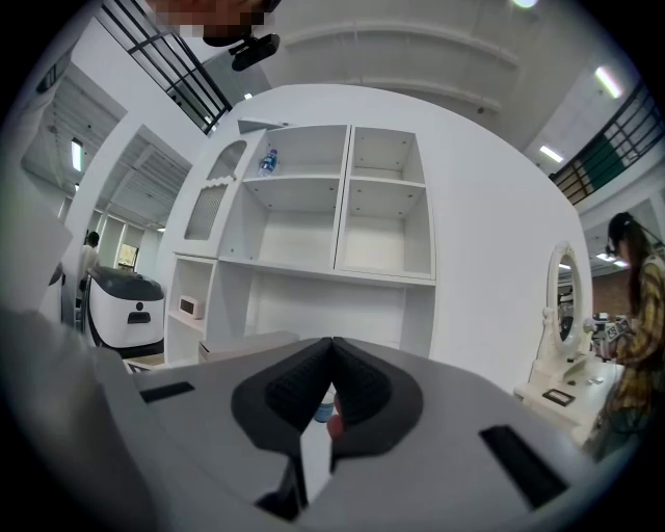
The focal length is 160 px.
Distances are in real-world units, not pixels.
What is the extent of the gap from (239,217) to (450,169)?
1.07 meters

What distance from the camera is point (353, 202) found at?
0.59m

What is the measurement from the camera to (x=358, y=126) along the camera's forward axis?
524mm

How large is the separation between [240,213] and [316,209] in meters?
0.33

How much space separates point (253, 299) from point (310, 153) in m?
0.80

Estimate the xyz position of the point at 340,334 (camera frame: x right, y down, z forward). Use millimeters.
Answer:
(34, 300, 617)

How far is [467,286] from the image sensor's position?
0.55 meters

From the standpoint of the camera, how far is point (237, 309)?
573 millimetres

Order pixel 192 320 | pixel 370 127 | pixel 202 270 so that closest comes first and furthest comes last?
pixel 192 320 < pixel 370 127 < pixel 202 270

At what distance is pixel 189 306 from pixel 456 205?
126.9 centimetres

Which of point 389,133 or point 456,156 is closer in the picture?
point 389,133

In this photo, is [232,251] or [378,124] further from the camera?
[378,124]

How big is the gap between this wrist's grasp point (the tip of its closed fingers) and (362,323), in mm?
560

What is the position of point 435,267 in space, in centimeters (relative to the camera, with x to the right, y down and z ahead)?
(28.6, 1.4, 38.3)

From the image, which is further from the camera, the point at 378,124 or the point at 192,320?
the point at 378,124

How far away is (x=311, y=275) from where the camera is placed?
51.8cm

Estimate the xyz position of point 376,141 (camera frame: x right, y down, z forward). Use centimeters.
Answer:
(19.8, -53.8, 57.9)

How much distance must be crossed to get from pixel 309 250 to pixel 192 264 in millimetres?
551

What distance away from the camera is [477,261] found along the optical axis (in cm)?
56.0

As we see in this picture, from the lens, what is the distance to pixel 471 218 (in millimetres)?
598

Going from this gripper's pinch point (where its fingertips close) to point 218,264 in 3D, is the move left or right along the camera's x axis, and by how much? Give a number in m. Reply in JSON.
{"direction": "left", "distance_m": 0.382}

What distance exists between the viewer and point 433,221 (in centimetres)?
41.0

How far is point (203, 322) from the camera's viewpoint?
1.564 feet

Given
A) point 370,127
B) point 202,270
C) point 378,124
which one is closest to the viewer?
point 370,127

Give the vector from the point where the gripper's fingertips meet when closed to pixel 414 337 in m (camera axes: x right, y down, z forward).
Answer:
(0.279, 0.196, 0.348)

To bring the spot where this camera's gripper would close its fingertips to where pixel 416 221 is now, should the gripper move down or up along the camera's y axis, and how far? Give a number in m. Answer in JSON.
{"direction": "up", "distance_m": 0.201}

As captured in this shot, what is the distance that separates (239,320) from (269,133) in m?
0.87
